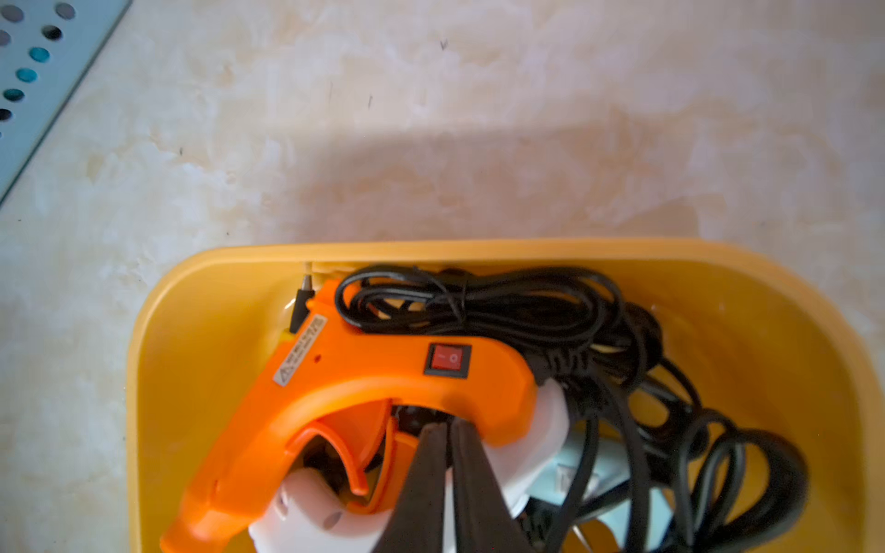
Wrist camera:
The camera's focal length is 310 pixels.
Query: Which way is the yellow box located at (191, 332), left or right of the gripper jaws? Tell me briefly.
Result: Should be left.
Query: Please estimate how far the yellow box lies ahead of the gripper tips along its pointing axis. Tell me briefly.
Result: Roughly 52 mm ahead of the tips.
